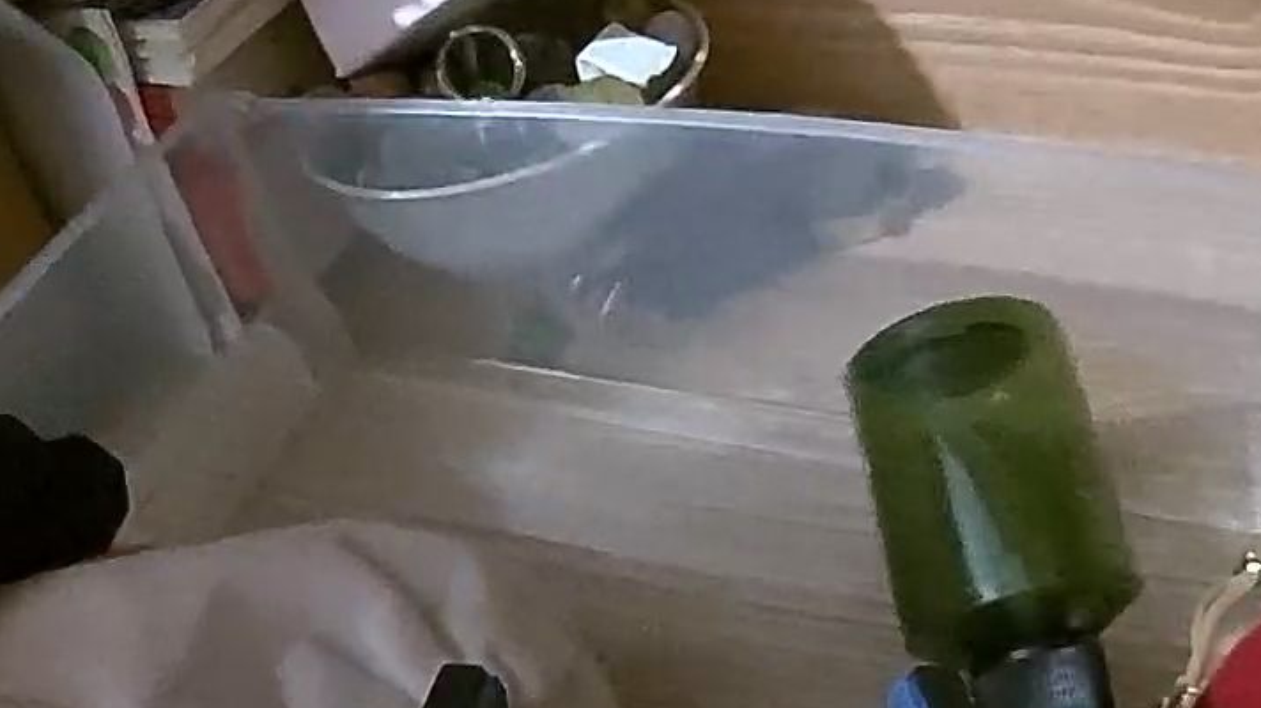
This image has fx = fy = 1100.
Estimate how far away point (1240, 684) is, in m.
0.139
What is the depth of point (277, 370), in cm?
26.7
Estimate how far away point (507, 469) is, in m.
0.247
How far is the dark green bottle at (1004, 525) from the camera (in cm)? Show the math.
True size ≈ 3.8 cm
Edges: (885, 559), (1115, 495)
Size in the image = √((1115 - 885)² + (559 - 495)²) = 239 px
Distance = focal length × true size / size in the image = 1100 × 3.8 / 239 = 17.5 cm
